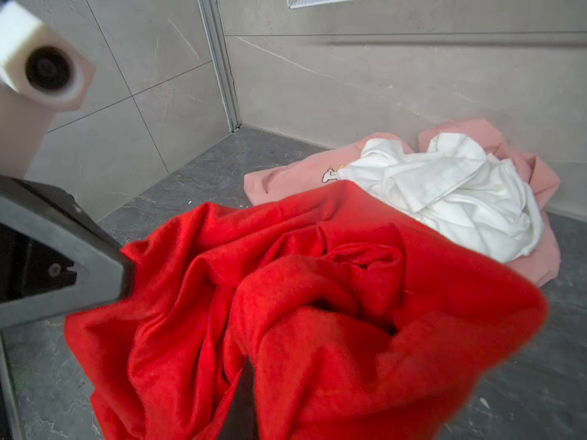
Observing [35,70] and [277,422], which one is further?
[35,70]

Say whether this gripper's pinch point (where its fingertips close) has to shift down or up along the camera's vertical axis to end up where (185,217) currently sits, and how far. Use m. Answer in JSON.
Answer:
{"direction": "up", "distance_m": 0.052}

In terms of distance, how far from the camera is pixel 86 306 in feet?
0.301

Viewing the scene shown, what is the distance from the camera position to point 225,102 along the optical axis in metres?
0.797

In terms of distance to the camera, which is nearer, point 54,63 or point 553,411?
point 54,63

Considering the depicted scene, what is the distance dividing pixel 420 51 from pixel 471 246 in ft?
1.107

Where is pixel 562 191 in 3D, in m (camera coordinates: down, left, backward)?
(-0.045, -0.442, -0.456)

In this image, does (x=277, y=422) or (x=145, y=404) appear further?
(x=145, y=404)

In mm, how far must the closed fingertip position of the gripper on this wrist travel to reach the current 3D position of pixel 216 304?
36

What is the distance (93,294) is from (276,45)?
676 millimetres

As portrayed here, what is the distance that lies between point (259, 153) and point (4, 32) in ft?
1.926

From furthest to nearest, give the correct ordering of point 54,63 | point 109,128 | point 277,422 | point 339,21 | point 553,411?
point 109,128 → point 339,21 → point 553,411 → point 54,63 → point 277,422

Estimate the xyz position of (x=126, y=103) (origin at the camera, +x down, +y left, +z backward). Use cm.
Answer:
(-27.1, 41.4, -57.1)

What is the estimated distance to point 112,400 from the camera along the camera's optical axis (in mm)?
106

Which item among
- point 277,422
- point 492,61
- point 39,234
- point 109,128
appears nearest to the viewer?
point 277,422

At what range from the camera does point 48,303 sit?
89 mm

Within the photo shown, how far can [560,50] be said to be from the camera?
1.218 ft

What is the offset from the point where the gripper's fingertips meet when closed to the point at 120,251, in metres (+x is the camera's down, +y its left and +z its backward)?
(-0.037, 0.067, -0.009)

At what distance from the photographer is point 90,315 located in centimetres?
9.8

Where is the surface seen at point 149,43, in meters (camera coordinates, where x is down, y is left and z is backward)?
(-0.404, 0.351, -0.567)

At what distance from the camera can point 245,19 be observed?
2.038 ft

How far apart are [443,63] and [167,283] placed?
0.536 metres

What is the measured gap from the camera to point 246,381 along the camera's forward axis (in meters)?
0.071

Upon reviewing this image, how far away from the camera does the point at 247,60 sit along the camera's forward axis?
68.8cm

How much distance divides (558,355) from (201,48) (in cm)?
89.7

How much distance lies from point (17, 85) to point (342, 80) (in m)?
0.571

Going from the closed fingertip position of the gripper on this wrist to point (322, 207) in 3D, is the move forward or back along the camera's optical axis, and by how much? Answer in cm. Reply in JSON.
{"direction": "forward", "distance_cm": 4.4}
